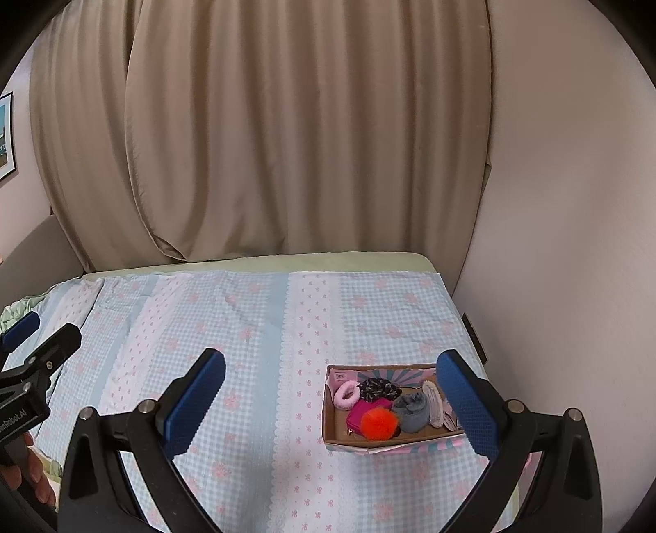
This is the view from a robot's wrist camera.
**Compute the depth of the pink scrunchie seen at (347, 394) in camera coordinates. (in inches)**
21.2 inches

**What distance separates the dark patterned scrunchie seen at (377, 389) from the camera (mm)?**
508 millimetres

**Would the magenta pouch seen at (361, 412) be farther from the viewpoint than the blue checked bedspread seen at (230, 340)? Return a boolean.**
false

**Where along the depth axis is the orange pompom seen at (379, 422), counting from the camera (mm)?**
422 millimetres

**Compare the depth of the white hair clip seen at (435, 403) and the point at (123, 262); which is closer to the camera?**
the white hair clip seen at (435, 403)

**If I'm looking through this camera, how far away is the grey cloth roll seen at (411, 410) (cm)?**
46.2 centimetres

